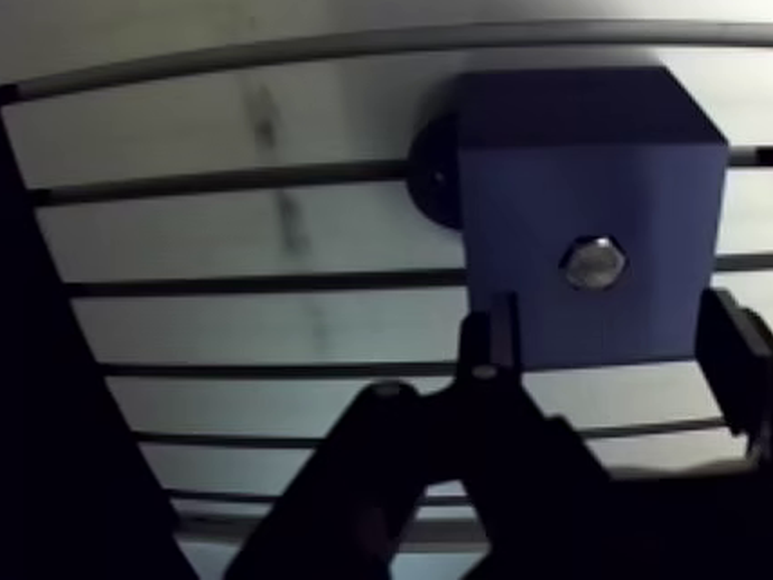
Is the dark blue block small enough across to fit a 3.6 cm opening?
nope
Set the gripper width for the grey bolt at (593, 264): how wide is it? Measure in cm.
1.9
